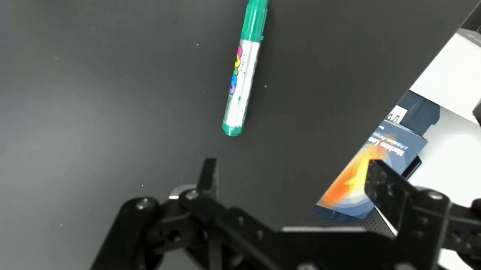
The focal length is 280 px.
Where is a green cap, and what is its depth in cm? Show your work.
Location: (256, 11)
Endpoints: (244, 18), (265, 21)
Apparent span = √((265 − 244)² + (21 − 18)²) = 21 px
Actual span ≈ 1.6 cm
Depth = focal length × actual span / apparent span = 280 × 1.6 / 21 = 21.3 cm
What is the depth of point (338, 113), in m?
0.271
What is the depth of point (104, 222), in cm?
31.8
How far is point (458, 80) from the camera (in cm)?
49.2
